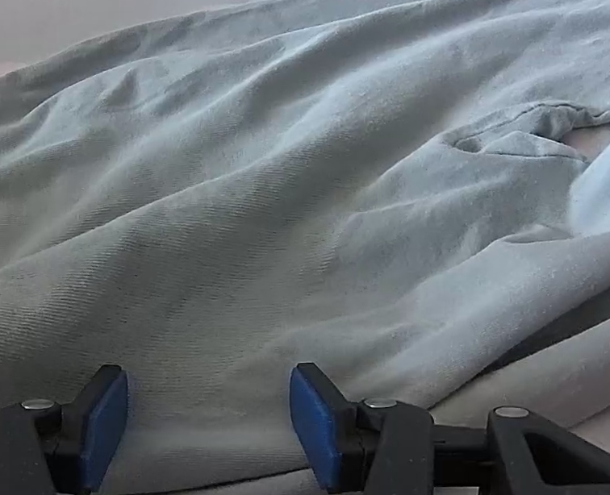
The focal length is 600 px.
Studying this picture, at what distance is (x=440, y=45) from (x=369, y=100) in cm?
7.6

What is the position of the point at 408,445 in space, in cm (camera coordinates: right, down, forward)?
(1.7, 3.2, 9.3)

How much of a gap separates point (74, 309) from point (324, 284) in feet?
0.258

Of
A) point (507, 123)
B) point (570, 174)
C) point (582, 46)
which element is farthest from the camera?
point (582, 46)

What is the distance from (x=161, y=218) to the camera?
0.191 m

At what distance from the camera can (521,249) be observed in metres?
0.188

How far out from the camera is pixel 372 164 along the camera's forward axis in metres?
0.231

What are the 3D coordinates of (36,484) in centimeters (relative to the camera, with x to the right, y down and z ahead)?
(-3.6, 3.4, 7.4)

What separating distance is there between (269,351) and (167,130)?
0.414 ft

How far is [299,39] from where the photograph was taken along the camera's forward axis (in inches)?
11.94

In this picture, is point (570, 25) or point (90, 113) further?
point (570, 25)

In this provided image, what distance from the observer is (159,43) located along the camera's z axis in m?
0.319

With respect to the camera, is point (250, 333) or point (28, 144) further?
point (28, 144)

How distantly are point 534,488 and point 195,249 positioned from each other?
0.136 meters

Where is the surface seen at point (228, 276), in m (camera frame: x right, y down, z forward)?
(-0.024, 0.009, 0.190)

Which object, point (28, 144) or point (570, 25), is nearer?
point (28, 144)

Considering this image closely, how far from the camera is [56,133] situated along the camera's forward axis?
0.258 m

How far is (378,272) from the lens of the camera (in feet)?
0.644

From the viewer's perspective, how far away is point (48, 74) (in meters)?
0.294

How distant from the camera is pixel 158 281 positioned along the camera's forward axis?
181 millimetres

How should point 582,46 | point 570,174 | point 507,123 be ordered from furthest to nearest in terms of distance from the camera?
point 582,46
point 507,123
point 570,174

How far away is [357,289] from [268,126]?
0.094 m

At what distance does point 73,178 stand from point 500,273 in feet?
0.558
